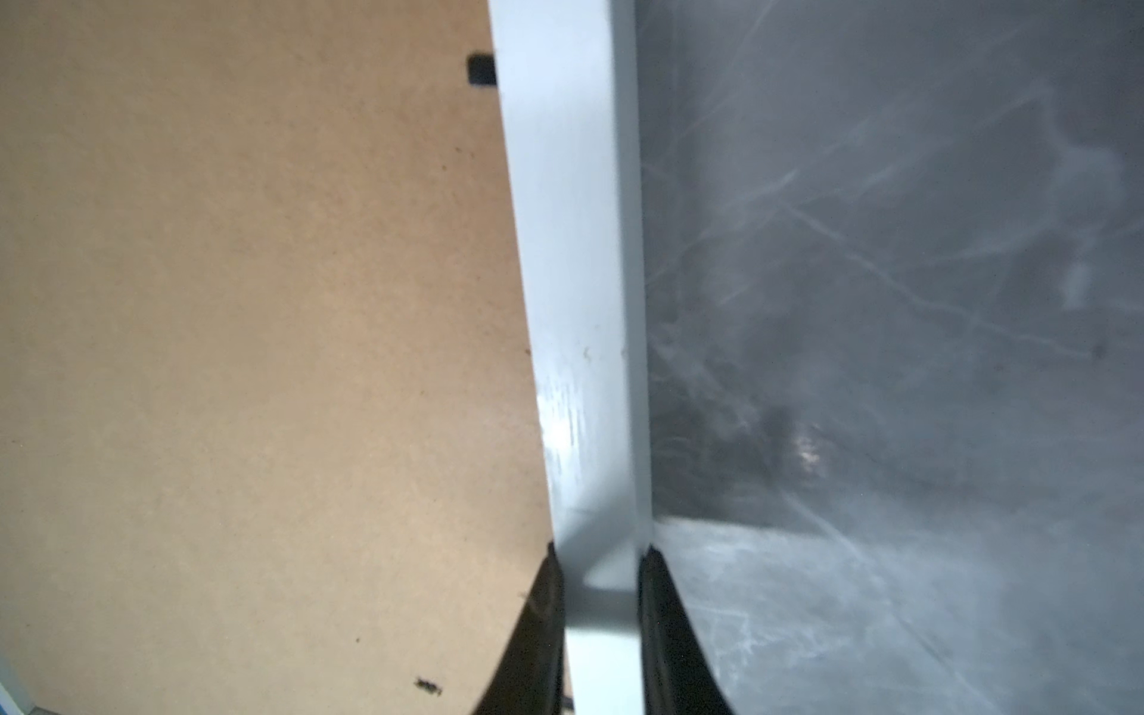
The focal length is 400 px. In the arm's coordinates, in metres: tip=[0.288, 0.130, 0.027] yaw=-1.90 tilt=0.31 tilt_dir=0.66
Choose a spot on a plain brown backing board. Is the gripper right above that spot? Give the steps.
Plain brown backing board: pixel (276, 532)
Going straight down, the gripper lands at: (609, 526)
Offset right in the picture ≈ -0.117 m
Offset up in the picture ≈ -0.021 m
Picture right, in the arm's axes = (cos(yaw), sin(yaw)) = (cos(-1.90), sin(-1.90)) = (-0.323, -0.946)
Picture up, in the arm's axes = (-sin(yaw), cos(yaw)) = (0.946, -0.323)
Move = offset right * picture right + offset up * picture up = -0.117 * (-0.323, -0.946) + (-0.021) * (0.946, -0.323) = (0.018, 0.117) m
Goal = tip + move = (0.288, 0.130) + (0.018, 0.117) = (0.306, 0.247) m
Length of the move = sqrt(0.018^2 + 0.117^2) = 0.118 m
Lined up (within 0.02 m)? 0.118 >= 0.02, so no
